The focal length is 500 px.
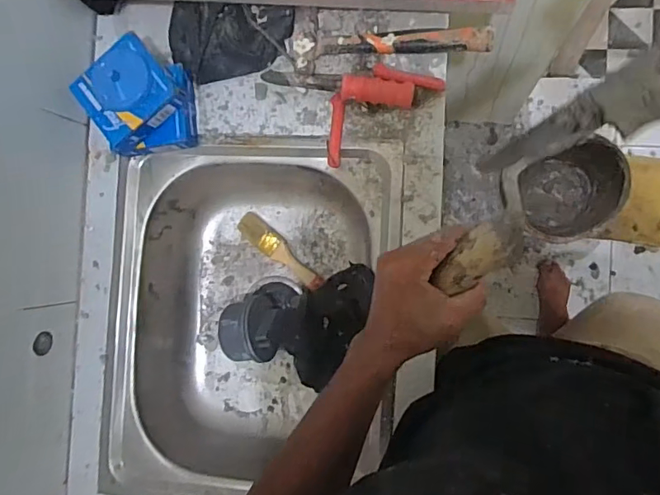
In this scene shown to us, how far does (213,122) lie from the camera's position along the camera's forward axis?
0.686 meters

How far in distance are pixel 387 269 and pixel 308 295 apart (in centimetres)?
26.3

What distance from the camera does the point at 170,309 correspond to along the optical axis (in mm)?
794

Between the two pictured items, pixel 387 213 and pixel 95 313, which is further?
pixel 95 313

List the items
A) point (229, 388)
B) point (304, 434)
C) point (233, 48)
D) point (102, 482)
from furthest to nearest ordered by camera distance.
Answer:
1. point (229, 388)
2. point (102, 482)
3. point (233, 48)
4. point (304, 434)

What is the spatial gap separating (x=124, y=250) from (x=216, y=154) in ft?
0.613

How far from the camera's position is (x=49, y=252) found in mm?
800

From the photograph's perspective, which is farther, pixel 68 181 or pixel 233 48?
pixel 68 181

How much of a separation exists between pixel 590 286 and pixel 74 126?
1.305 metres

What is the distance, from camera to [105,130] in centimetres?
64.6

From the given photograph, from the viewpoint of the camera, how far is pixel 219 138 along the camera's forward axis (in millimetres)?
685

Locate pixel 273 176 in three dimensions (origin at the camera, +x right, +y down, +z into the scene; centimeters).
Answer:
(-8.9, -11.3, 78.8)

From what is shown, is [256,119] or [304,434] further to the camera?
[256,119]

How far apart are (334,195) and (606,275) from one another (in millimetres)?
978

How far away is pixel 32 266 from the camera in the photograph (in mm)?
765

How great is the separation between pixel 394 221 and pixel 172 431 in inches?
18.59

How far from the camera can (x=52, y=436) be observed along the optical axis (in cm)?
70.6

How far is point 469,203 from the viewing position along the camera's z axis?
56.58 inches

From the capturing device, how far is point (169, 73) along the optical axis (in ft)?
2.182

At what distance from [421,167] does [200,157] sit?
1.011ft

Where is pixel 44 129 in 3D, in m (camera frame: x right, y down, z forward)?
(-0.427, -0.177, 0.767)

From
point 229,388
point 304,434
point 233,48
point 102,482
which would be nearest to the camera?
point 304,434

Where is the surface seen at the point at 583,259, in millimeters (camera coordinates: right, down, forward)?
(717, 33, 1369)
